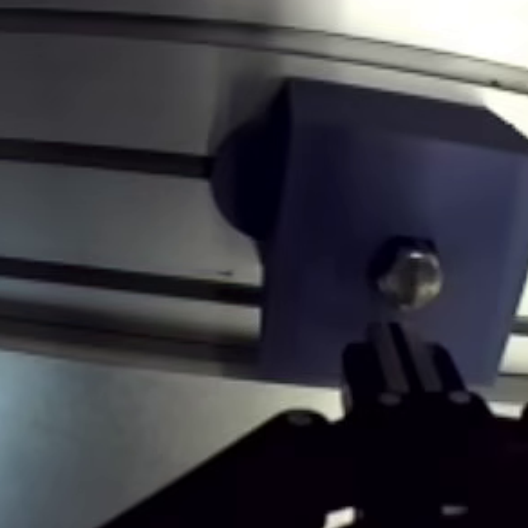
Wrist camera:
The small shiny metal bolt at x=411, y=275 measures 1.9 centimetres across.
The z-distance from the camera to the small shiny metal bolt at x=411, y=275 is 18.6 centimetres.
